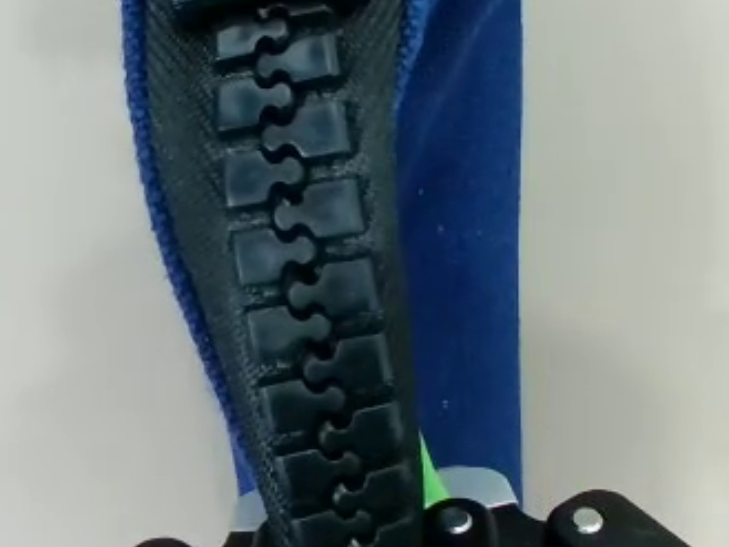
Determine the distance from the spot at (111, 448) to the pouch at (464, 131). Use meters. 0.123 meters
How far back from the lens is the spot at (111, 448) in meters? 0.196 meters
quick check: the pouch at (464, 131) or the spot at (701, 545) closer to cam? the pouch at (464, 131)
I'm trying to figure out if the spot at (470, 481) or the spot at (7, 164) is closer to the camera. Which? the spot at (470, 481)
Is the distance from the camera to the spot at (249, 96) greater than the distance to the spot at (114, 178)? no
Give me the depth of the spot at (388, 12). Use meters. 0.084 meters
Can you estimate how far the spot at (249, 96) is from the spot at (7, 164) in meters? 0.115 meters
